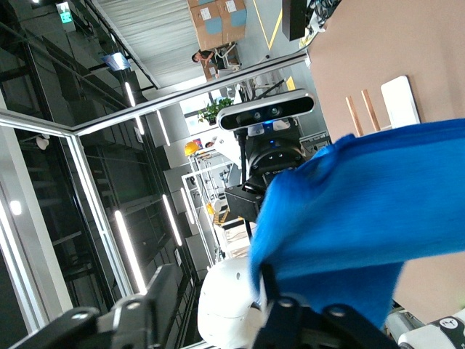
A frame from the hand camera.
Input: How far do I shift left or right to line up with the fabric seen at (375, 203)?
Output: 8.8 centimetres to the right.
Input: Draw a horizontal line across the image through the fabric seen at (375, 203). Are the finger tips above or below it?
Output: Below.
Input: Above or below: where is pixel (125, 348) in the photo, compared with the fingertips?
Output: Below.
